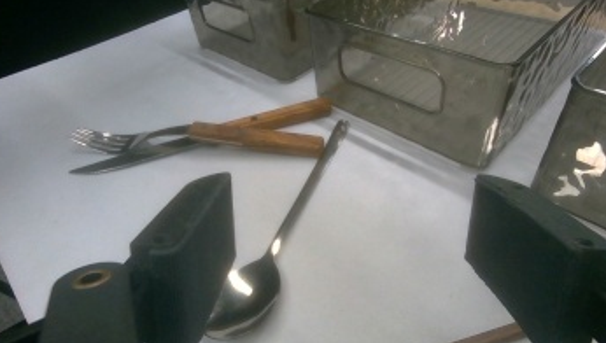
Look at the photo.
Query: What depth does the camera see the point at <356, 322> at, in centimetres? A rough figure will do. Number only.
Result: 18
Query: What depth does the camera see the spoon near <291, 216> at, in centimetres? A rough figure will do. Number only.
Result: 24
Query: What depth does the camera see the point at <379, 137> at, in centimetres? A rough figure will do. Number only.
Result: 28
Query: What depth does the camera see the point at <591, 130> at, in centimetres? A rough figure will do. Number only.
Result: 18
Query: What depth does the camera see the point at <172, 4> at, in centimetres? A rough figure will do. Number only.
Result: 107
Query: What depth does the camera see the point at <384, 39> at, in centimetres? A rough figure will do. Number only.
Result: 23
